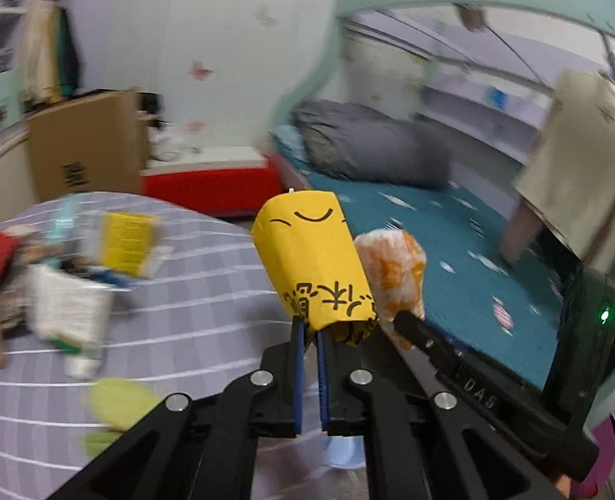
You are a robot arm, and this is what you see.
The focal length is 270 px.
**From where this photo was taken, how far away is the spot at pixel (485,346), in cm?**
56

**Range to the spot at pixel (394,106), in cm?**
182

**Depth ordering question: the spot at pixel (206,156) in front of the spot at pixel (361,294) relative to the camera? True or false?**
False.

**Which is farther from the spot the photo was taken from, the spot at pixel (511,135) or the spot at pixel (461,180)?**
spot at pixel (461,180)

